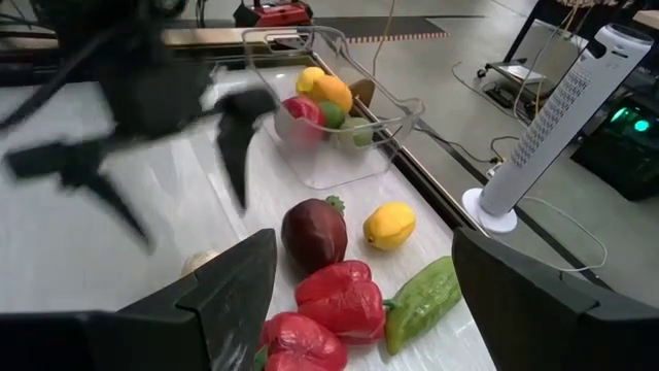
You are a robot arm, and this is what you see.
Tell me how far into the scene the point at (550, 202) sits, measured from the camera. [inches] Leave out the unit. 78.3
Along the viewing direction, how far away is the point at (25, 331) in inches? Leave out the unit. 1.4
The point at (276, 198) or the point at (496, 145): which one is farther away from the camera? point at (496, 145)
